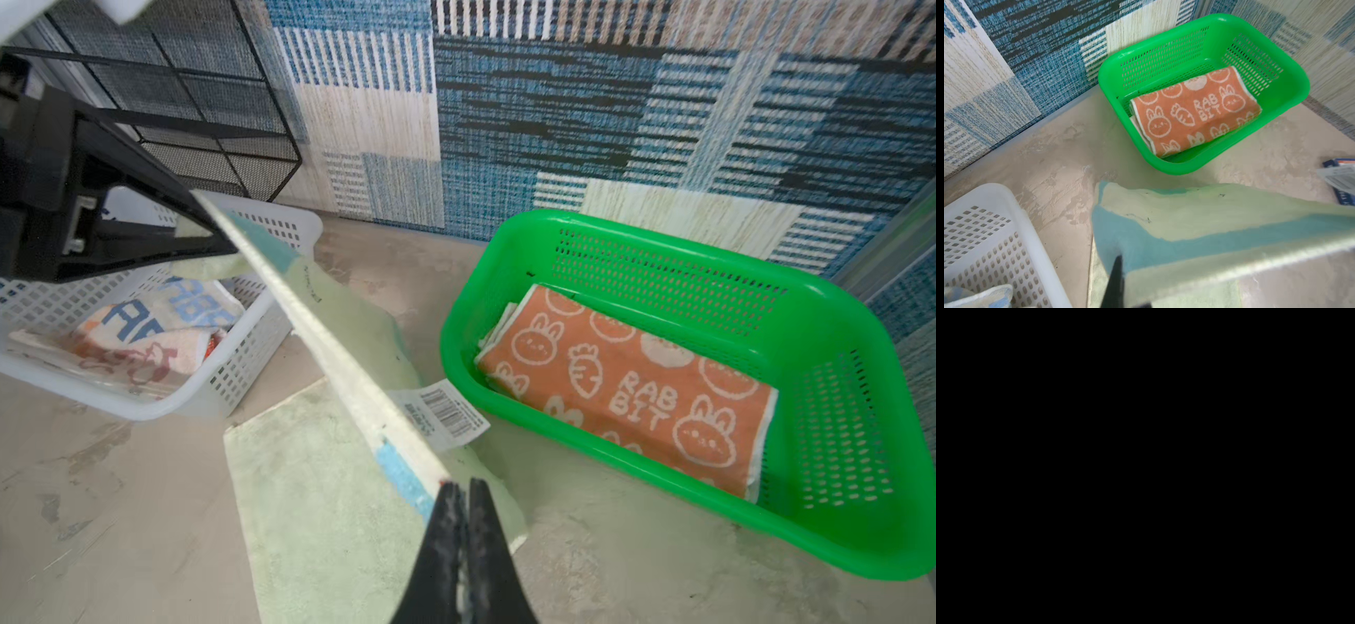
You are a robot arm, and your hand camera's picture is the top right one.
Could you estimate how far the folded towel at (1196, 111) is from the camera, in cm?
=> About 39.8 centimeters
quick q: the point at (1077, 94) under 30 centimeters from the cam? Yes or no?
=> No
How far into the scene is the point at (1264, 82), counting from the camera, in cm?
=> About 43.8 centimeters
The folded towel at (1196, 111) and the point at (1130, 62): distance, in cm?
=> About 17.6 centimeters
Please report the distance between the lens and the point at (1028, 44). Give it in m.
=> About 0.271 meters
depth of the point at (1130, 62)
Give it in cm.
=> About 36.5 centimeters
